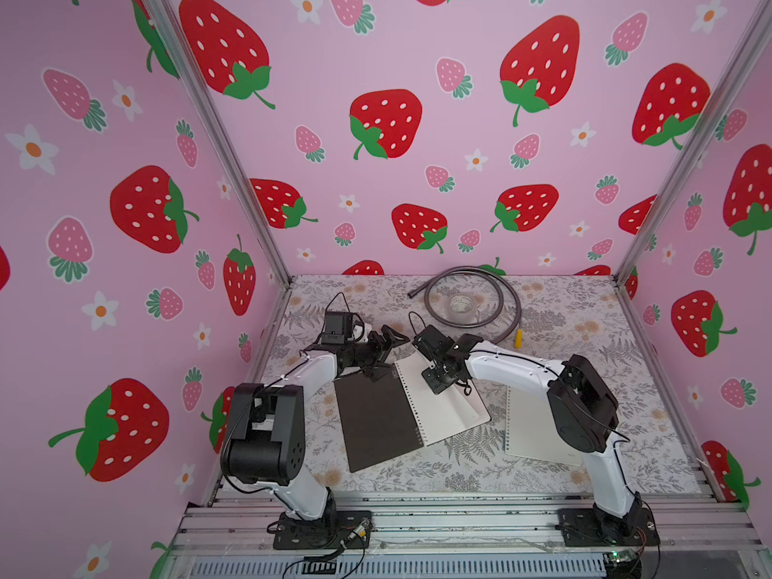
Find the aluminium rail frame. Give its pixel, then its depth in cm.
(415, 534), 75.7 cm
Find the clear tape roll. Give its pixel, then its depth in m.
(461, 306), 1.157 m
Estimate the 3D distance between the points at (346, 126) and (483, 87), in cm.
35.1
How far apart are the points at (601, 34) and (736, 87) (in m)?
0.33
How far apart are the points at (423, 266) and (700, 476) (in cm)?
95.9
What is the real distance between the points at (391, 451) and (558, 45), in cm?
99.3
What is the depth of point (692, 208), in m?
0.94
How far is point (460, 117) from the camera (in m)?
0.87
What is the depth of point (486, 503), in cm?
81.2
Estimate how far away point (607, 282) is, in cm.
123.7
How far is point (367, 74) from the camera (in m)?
0.81
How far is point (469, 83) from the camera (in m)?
0.82
